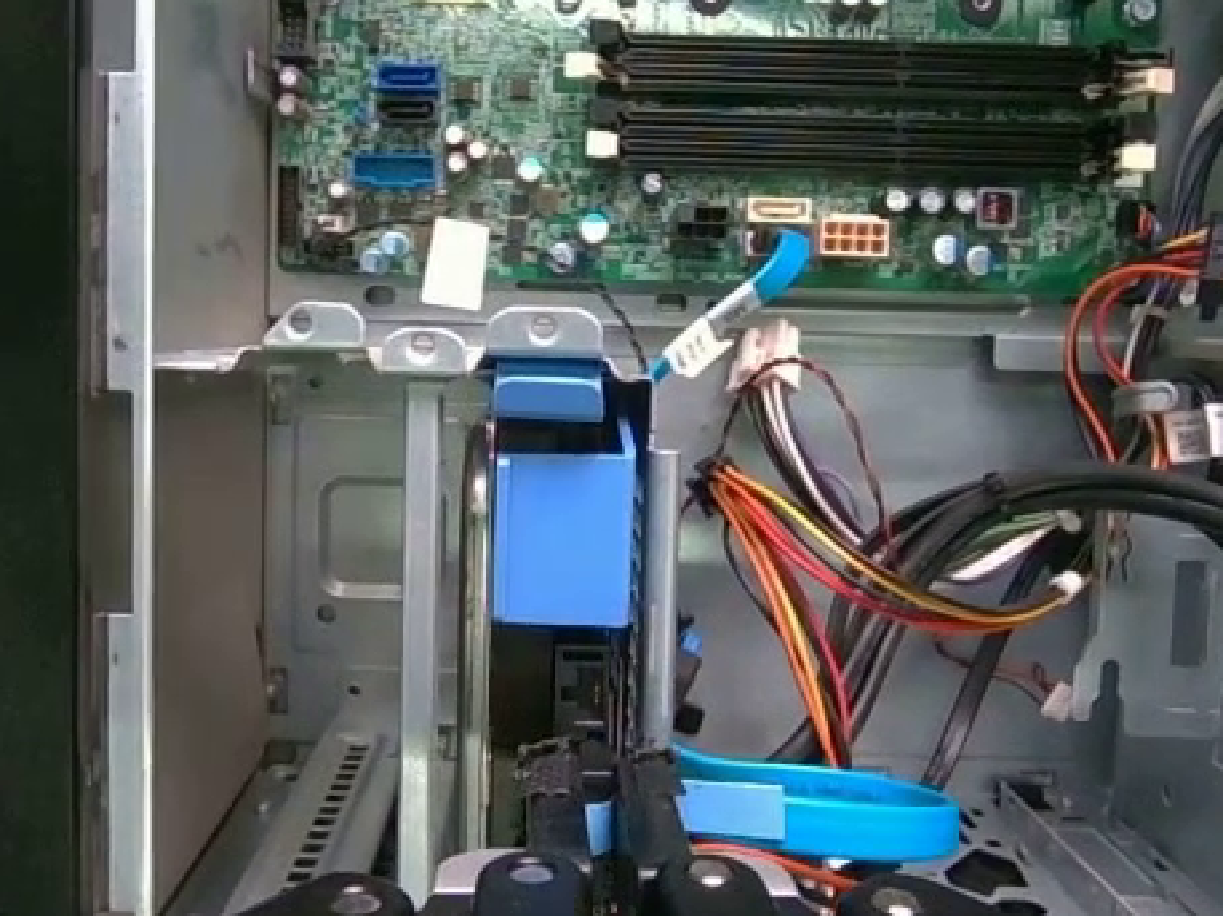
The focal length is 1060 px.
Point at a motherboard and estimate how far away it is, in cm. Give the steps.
Position in the image: (634, 6)
Endpoints: (277, 1), (1158, 19)
Apparent size = √((1158 − 277)² + (19 − 1)²) = 881 px
Actual size ≈ 24.7 cm
Depth = focal length × actual size / apparent size = 1060 × 24.7 / 881 = 29.7 cm
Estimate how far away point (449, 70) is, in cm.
29.8
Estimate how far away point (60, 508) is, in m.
0.15
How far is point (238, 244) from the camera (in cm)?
28.0
